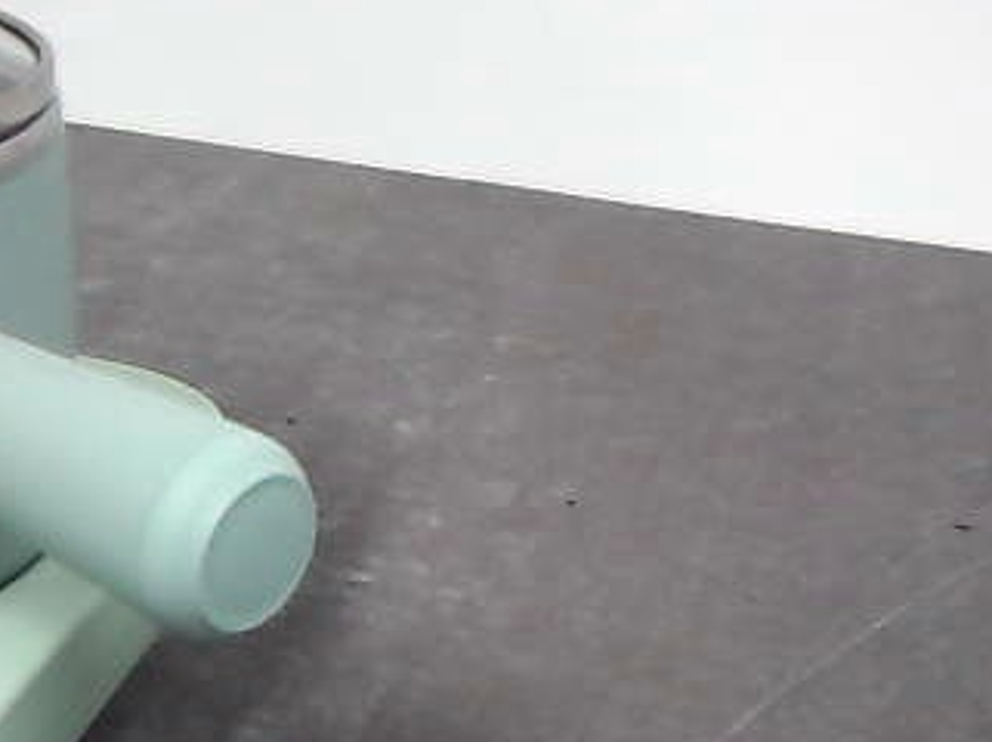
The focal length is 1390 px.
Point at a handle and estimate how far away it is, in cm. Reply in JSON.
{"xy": [171, 502], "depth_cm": 19.3}
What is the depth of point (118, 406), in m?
0.207
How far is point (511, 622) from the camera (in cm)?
38.6
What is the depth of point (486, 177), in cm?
73.2
